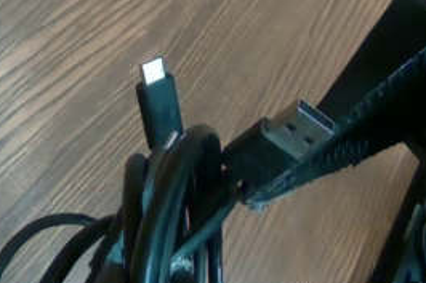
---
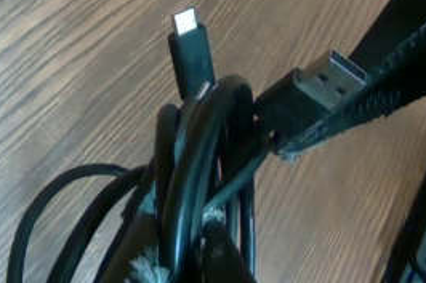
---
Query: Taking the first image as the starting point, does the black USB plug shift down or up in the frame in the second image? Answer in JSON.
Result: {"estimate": "up"}
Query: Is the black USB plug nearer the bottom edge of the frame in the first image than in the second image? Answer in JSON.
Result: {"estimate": "yes"}
